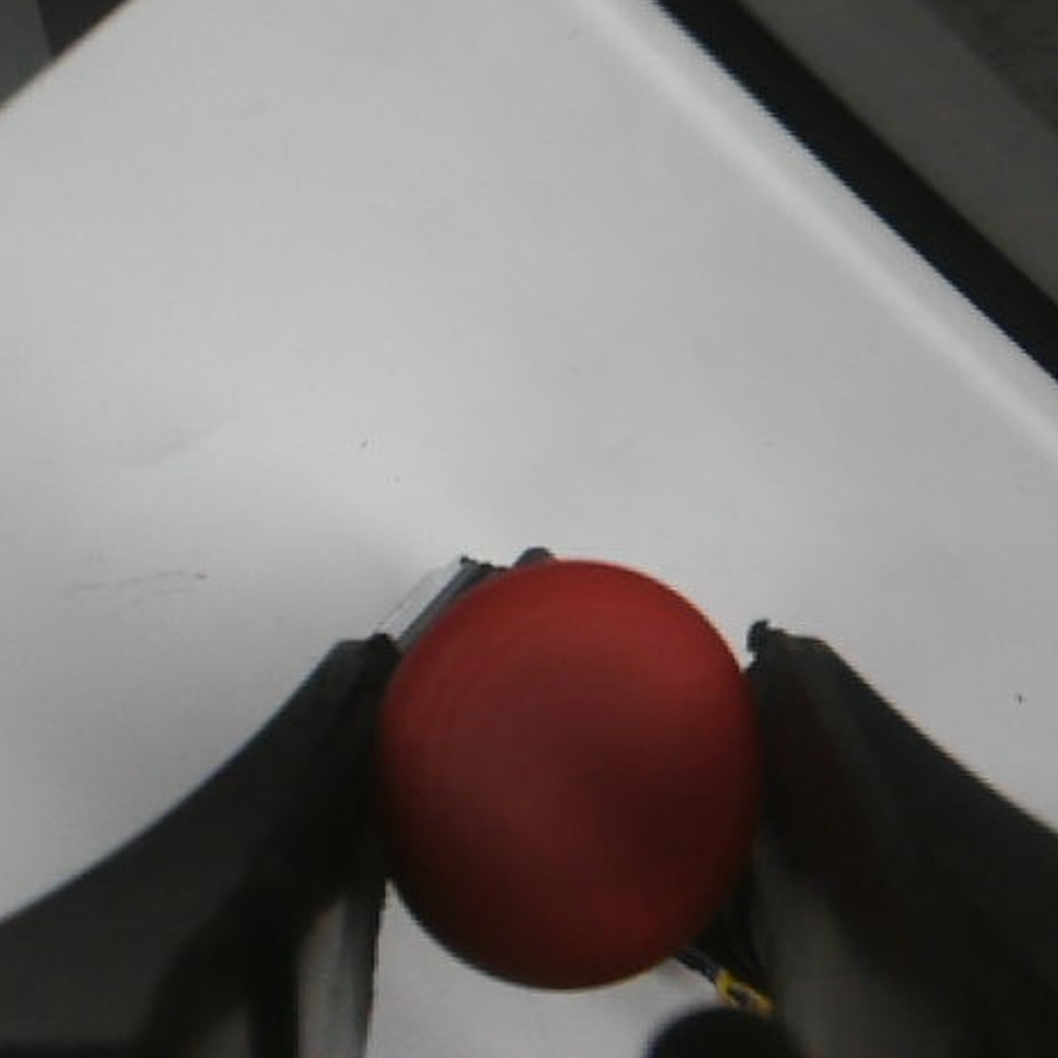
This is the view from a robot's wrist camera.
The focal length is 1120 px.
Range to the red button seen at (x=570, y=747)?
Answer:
Close to 10.2 cm.
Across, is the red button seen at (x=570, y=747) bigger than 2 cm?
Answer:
yes
